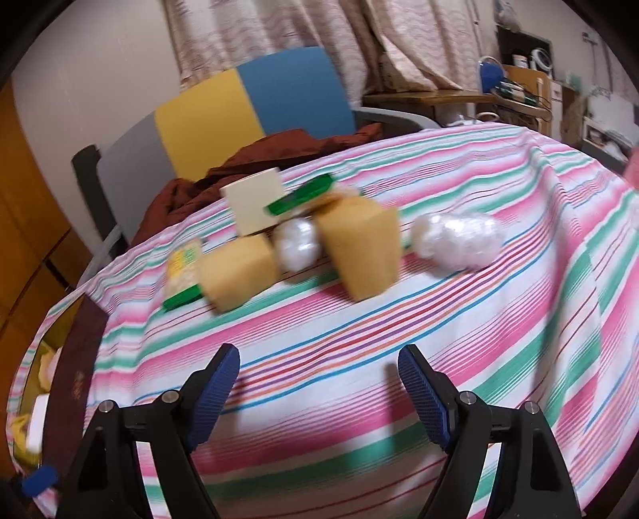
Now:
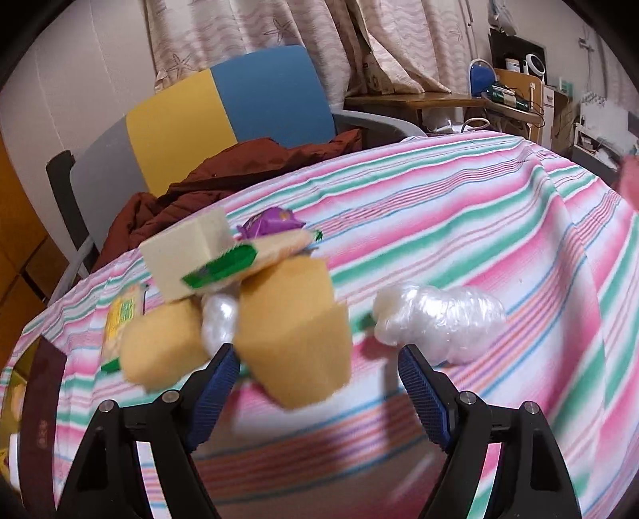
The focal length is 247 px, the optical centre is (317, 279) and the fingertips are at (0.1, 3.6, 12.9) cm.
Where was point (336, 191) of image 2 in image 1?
[369, 167]
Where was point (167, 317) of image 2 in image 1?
[243, 244]
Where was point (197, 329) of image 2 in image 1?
[272, 250]
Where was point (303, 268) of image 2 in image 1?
[360, 201]
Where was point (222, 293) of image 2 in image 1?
[299, 217]
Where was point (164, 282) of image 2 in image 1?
[243, 216]
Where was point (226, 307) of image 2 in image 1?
[304, 225]
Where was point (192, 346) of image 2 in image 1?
[267, 264]
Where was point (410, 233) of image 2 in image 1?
[431, 193]
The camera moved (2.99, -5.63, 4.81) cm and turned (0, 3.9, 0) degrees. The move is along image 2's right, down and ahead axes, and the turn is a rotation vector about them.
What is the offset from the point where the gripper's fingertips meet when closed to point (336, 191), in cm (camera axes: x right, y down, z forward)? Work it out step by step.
Match in image 1: (369, 167)
Lens distortion: too large to triangulate
Estimated depth ≈ 28.2 cm
Right of the camera ≈ 2.2 cm
Down from the camera ≈ -10.5 cm
Offset = (right, down, depth) - fingertips = (2.2, -10.5, 28.2) - (0.1, 3.6, 12.9) = (2.1, -14.1, 15.3) cm
Between the fingers? no
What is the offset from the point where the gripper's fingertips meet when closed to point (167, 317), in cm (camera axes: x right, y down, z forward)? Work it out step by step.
Match in image 1: (243, 244)
Lens distortion: too large to triangulate
Estimated depth ≈ 14.8 cm
Right of the camera ≈ -10.6 cm
Down from the camera ≈ 2.7 cm
Offset = (right, down, depth) - fingertips = (-10.6, 2.7, 14.8) - (0.1, 3.6, 12.9) = (-10.7, -0.9, 1.9) cm
Between the fingers? no
